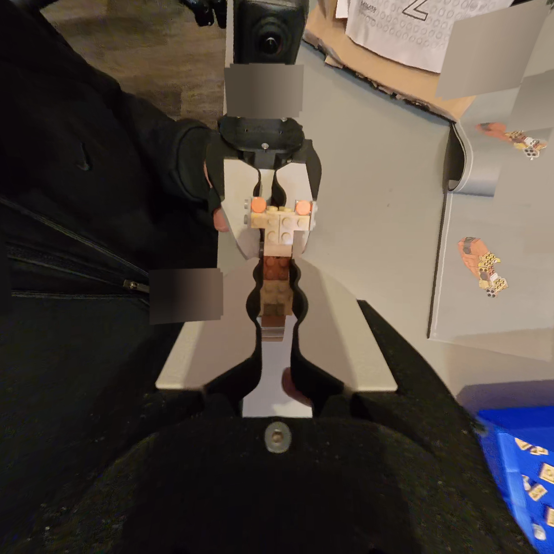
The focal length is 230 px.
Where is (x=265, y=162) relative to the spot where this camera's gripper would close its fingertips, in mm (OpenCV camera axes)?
(-10, -89, 57)

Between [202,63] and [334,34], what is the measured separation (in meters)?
1.423

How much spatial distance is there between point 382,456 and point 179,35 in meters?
2.038

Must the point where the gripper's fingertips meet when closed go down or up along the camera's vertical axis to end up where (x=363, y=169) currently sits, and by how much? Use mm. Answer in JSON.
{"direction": "up", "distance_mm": 131}

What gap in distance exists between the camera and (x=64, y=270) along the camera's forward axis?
0.188m

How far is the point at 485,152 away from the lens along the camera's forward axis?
0.835 ft

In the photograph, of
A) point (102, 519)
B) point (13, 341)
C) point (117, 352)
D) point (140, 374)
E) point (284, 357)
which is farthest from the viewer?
point (284, 357)

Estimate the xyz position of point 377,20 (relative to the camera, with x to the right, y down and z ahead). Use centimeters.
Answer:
(12.4, -31.7, 28.7)

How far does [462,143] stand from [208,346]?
0.350 meters

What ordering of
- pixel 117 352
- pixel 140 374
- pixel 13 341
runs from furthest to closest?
pixel 117 352, pixel 13 341, pixel 140 374

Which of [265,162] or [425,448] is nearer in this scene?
[425,448]

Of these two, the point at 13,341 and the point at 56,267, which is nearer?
the point at 13,341

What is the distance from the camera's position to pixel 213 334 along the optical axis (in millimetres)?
79

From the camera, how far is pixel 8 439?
15.7cm

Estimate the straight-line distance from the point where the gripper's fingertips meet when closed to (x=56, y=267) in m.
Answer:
0.178

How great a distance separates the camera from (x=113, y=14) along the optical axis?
1.414 meters

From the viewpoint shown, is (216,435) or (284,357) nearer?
(216,435)

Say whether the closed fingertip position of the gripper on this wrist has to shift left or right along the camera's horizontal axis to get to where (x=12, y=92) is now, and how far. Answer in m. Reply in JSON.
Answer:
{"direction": "left", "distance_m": 0.196}

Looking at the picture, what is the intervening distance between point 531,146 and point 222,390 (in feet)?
1.282

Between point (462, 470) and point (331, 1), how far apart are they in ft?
1.670

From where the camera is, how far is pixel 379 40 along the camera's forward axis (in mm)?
299

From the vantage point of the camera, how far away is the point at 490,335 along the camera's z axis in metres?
0.265

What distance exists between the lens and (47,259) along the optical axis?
0.586ft

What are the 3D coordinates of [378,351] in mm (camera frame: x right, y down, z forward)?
(32, 24, 74)

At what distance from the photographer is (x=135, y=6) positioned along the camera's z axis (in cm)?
140.4

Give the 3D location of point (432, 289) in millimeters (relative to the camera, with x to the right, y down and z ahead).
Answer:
(188, 15, 281)

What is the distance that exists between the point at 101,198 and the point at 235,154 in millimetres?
137
